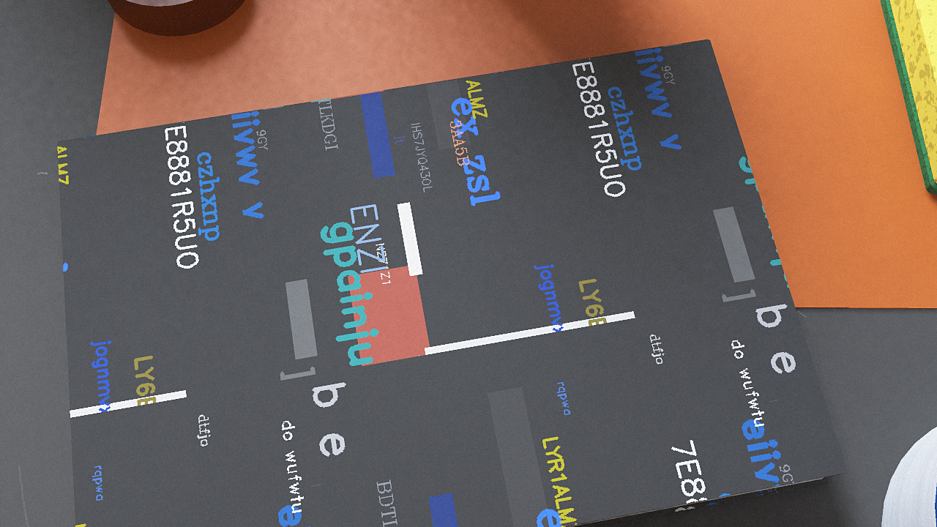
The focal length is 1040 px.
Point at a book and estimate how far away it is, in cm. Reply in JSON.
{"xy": [436, 309], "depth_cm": 33.5}
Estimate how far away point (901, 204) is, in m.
0.370
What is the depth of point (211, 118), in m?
0.360
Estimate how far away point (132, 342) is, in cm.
33.0
